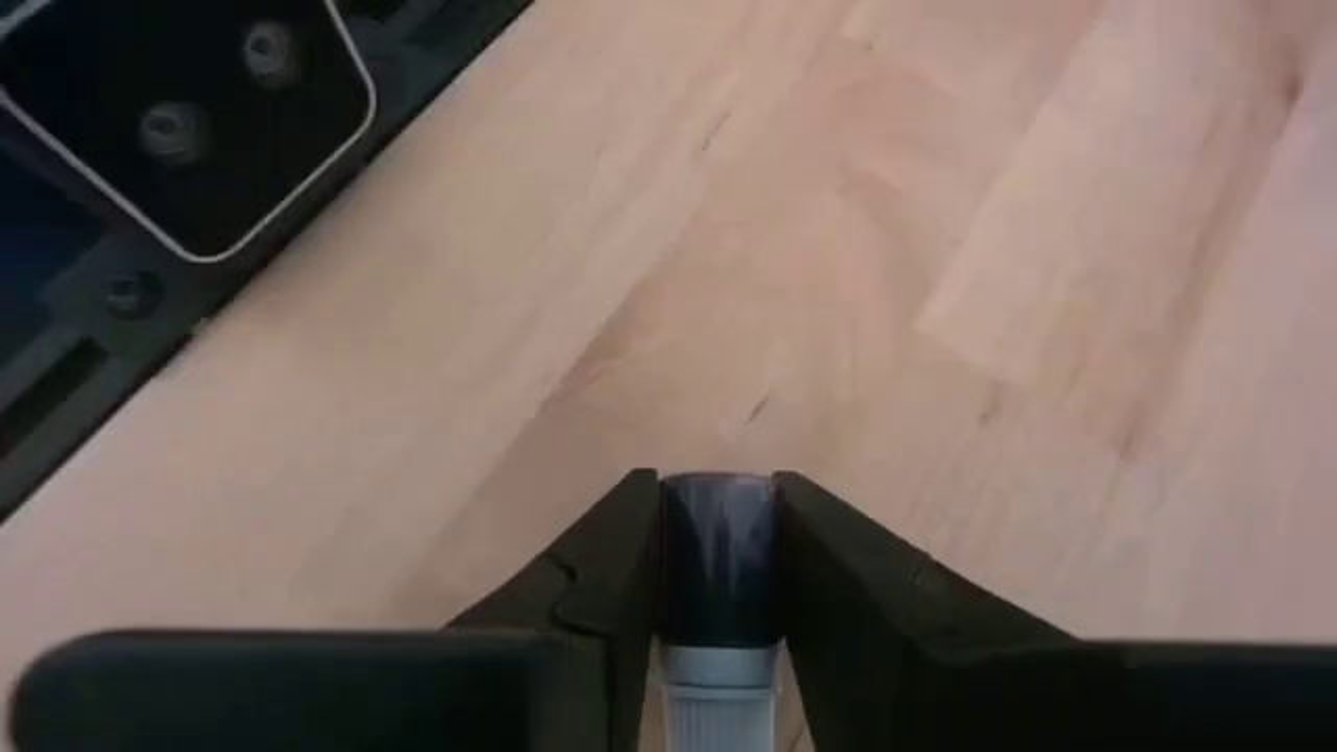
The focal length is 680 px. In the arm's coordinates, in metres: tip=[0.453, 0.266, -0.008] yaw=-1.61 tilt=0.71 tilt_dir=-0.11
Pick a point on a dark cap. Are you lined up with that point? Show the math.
Dark cap: pixel (719, 548)
Where the gripper would land if lowered vertically: (729, 494)
Gap right in the image ≈ -0.005 m
Gap up in the image ≈ -0.010 m
Image right, in the arm's axes = (cos(yaw), sin(yaw)) = (cos(-1.61), sin(-1.61)) = (-0.039, -0.999)
Image up, in the arm's axes = (-sin(yaw), cos(yaw)) = (0.999, -0.039)
Move = gap right × image right + gap up × image up = -0.005 × (-0.039, -0.999) + (-0.010) × (0.999, -0.039) = (-0.010, 0.005) m
New position = tip + move = (0.453, 0.266) + (-0.010, 0.005) = (0.443, 0.271) m
Distance to move = √((-0.010)² + 0.005²) = 0.011 m
Lined up (within 0.02 m)? 0.011 < 0.02, so yes
